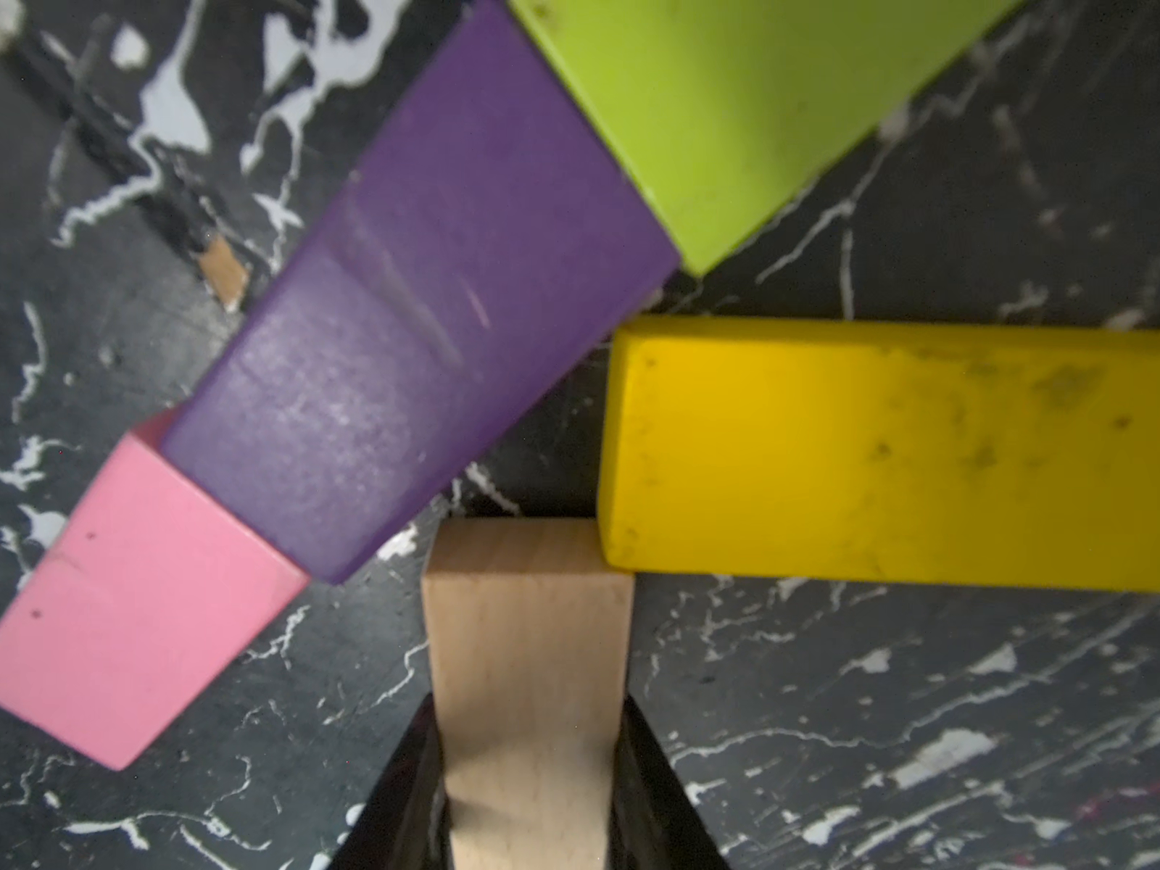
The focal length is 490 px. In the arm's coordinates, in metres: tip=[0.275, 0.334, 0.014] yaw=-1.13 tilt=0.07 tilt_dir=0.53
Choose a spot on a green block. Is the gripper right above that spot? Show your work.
Green block: at (726, 99)
Going straight down, the gripper lands at: (537, 718)
Error right in the image ~ 0.017 m
Error up in the image ~ 0.094 m
Image right, in the arm's axes = (cos(yaw), sin(yaw)) = (cos(-1.13), sin(-1.13)) = (0.427, -0.904)
Image up, in the arm's axes = (-sin(yaw), cos(yaw)) = (0.904, 0.427)
Move = error right * image right + error up * image up = 0.017 * (0.427, -0.904) + 0.094 * (0.904, 0.427) = (0.092, 0.025) m
Target = tip + move = (0.275, 0.334) + (0.092, 0.025) = (0.367, 0.359) m
Distance to move = sqrt(0.092**2 + 0.025**2) = 0.095 m
Lined up (within 0.02 m)? 0.095 >= 0.02, so no
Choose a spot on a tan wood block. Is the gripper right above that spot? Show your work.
Tan wood block: at (530, 639)
Going straight down, the gripper lands at: (537, 718)
Error right in the image ~ -0.002 m
Error up in the image ~ 0.032 m
Image right, in the arm's axes = (cos(yaw), sin(yaw)) = (cos(-1.13), sin(-1.13)) = (0.427, -0.904)
Image up, in the arm's axes = (-sin(yaw), cos(yaw)) = (0.904, 0.427)
Move = error right * image right + error up * image up = -0.002 * (0.427, -0.904) + 0.032 * (0.904, 0.427) = (0.028, 0.015) m
Target = tip + move = (0.275, 0.334) + (0.028, 0.015) = (0.303, 0.349) m
Distance to move = sqrt(0.028**2 + 0.015**2) = 0.032 m
Lined up (within 0.02 m)? 0.032 >= 0.02, so no
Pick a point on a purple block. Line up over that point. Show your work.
Purple block: at (432, 338)
Going straight down, the gripper lands at: (537, 718)
Error right in the image ~ -0.012 m
Error up in the image ~ 0.072 m
Image right, in the arm's axes = (cos(yaw), sin(yaw)) = (cos(-1.13), sin(-1.13)) = (0.427, -0.904)
Image up, in the arm's axes = (-sin(yaw), cos(yaw)) = (0.904, 0.427)
Move = error right * image right + error up * image up = -0.012 * (0.427, -0.904) + 0.072 * (0.904, 0.427) = (0.060, 0.042) m
Target = tip + move = (0.275, 0.334) + (0.060, 0.042) = (0.335, 0.376) m
Distance to move = sqrt(0.060**2 + 0.042**2) = 0.073 m
Lined up to begin with (within 0.02 m)? 0.073 >= 0.02, so no
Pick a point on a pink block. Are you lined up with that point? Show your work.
Pink block: at (135, 596)
Going straight down, the gripper lands at: (537, 718)
Error right in the image ~ -0.059 m
Error up in the image ~ 0.037 m
Image right, in the arm's axes = (cos(yaw), sin(yaw)) = (cos(-1.13), sin(-1.13)) = (0.427, -0.904)
Image up, in the arm's axes = (-sin(yaw), cos(yaw)) = (0.904, 0.427)
Move = error right * image right + error up * image up = -0.059 * (0.427, -0.904) + 0.037 * (0.904, 0.427) = (0.008, 0.069) m
Target = tip + move = (0.275, 0.334) + (0.008, 0.069) = (0.283, 0.403) m
Distance to move = sqrt(0.008**2 + 0.069**2) = 0.069 m
Lined up (within 0.02 m)? 0.069 >= 0.02, so no
